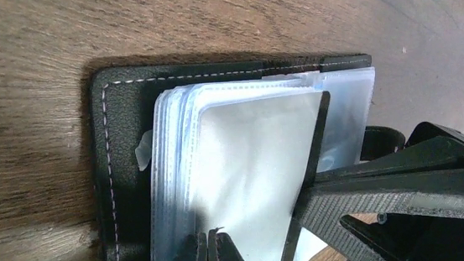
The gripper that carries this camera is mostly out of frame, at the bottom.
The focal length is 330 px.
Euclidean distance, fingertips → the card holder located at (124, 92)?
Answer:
approx. 5.2 centimetres
